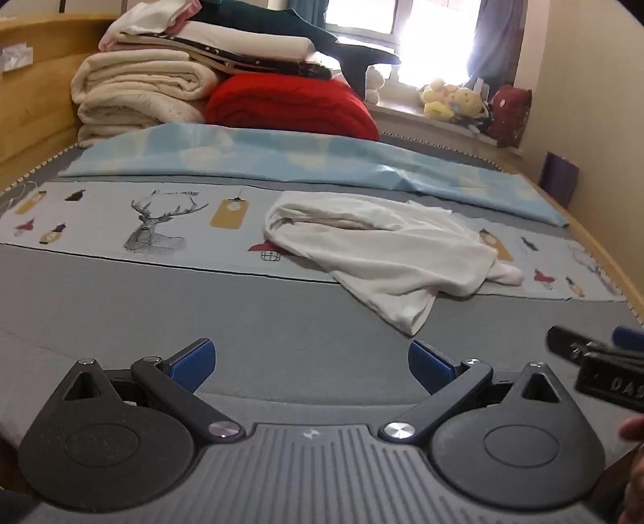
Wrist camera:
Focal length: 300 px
Query: Is the spot at (87, 312) less than 0.7 m from the camera?
[a] Yes
[b] No
Result: [a] Yes
Query: What's the camera's distance to the spot at (138, 222)?
[a] 1.15 m
[b] 0.77 m
[c] 0.35 m
[d] 0.52 m
Result: [d] 0.52 m
Query: How far from the camera would you say the spot at (507, 51) is?
[a] 0.64 m
[b] 2.72 m
[c] 1.32 m
[d] 5.59 m
Result: [c] 1.32 m
